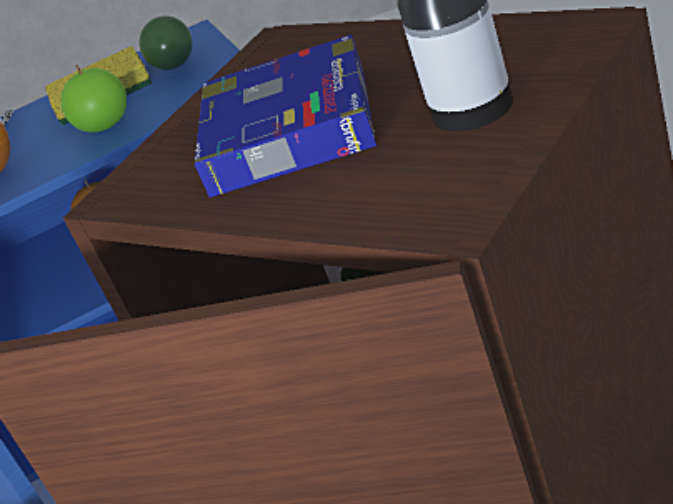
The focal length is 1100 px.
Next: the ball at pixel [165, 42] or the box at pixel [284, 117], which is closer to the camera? the box
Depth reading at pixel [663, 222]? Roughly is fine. 0.83 m
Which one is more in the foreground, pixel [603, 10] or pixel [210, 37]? pixel [603, 10]
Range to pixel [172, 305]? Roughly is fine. 0.87 m
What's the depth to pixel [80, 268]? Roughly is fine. 1.21 m
